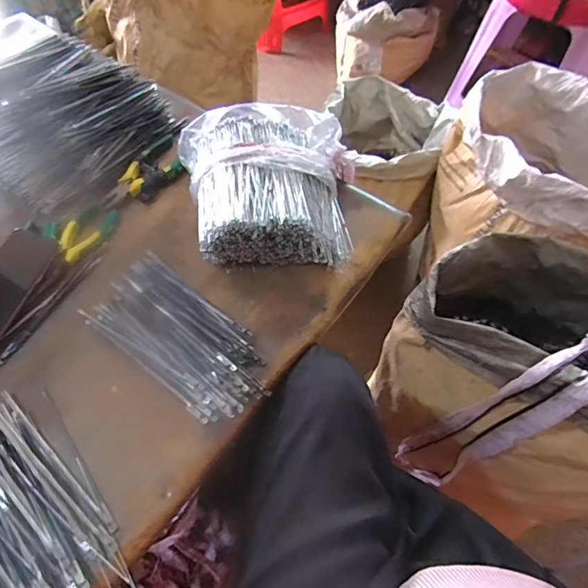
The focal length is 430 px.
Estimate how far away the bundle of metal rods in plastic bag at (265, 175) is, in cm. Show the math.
Opposite edges: (181, 163), (351, 165)
Physical span ≈ 21.7 cm
Apparent span = sqrt((351 - 181)^2 + (165 - 163)^2) = 170 px
Distance = focal length * physical span / apparent span = 430 * 21.7 / 170 = 54.9 cm
